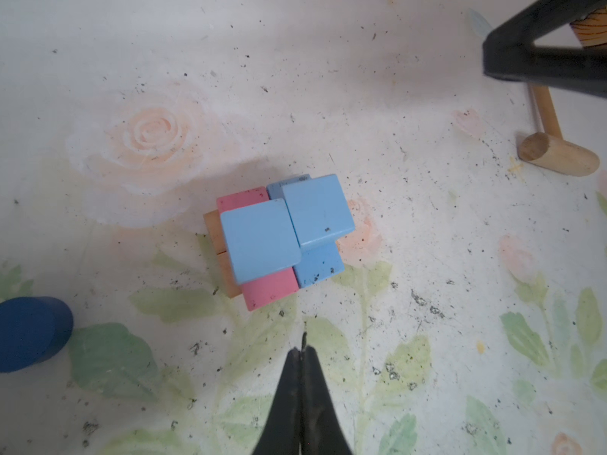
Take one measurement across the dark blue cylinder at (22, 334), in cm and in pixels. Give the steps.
Physical size ≈ 3.0 cm
Edge pixels: (10, 299), (33, 364)
Size in the image = sqrt((33 - 10)^2 + (364 - 299)^2) = 69 px
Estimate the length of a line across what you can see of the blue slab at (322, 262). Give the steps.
Physical size ≈ 2.9 cm
Edge pixels: (294, 274), (339, 255)
Size in the image = sqrt((339 - 294)^2 + (274 - 255)^2) = 49 px
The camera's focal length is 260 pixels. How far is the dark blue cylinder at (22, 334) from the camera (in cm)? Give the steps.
Depth = focal length * physical size / size in the image = 260 * 3.0 / 69 = 11.3 cm
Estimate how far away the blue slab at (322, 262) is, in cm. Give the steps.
Depth = focal length * physical size / size in the image = 260 * 2.9 / 49 = 15.4 cm
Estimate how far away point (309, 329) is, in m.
0.165
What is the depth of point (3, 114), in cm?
15.0
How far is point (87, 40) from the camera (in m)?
0.175
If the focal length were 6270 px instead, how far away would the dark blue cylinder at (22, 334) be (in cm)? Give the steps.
Depth = focal length * physical size / size in the image = 6270 * 3.0 / 69 = 272.6 cm
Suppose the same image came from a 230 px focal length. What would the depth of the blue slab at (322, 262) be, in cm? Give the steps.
Depth = focal length * physical size / size in the image = 230 * 2.9 / 49 = 13.6 cm
